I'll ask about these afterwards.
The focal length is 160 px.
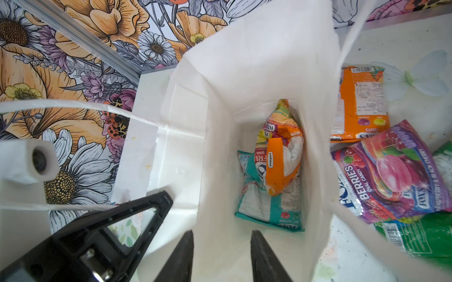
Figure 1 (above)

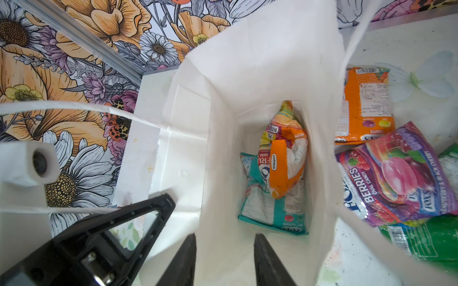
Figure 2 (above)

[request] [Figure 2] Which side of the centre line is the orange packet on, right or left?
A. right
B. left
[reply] A
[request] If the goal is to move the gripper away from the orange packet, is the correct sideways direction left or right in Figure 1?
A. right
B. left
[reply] B
